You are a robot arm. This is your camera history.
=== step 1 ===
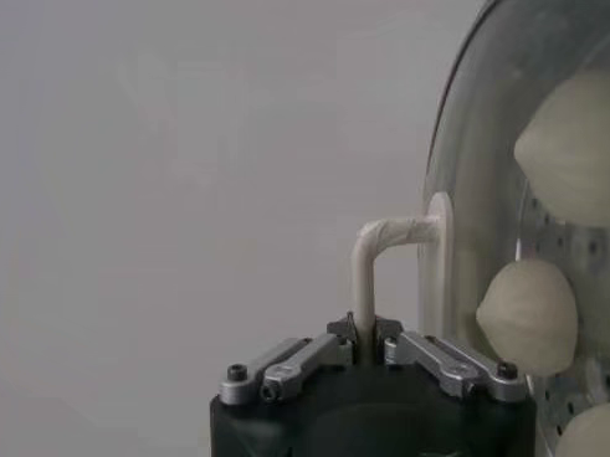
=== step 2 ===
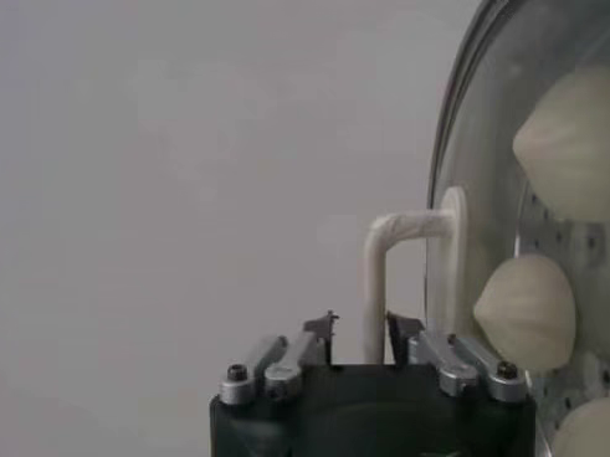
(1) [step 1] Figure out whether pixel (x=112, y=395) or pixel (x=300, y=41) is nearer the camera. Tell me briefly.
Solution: Looks like pixel (x=112, y=395).
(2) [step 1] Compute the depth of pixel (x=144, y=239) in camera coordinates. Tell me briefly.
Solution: 20.4 inches from the camera.
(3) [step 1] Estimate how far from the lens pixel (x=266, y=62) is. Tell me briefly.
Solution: 23.1 inches or so.
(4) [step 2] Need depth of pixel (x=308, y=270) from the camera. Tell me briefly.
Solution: 20.4 inches, roughly.
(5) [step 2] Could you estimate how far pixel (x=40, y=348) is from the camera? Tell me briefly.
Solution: Roughly 20.2 inches.
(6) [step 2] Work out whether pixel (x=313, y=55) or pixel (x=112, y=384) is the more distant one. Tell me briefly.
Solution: Pixel (x=313, y=55), by depth.
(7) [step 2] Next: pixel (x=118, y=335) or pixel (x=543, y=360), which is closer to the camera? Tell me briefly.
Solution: Should be pixel (x=543, y=360).
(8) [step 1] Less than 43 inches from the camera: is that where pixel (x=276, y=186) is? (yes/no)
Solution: Yes.
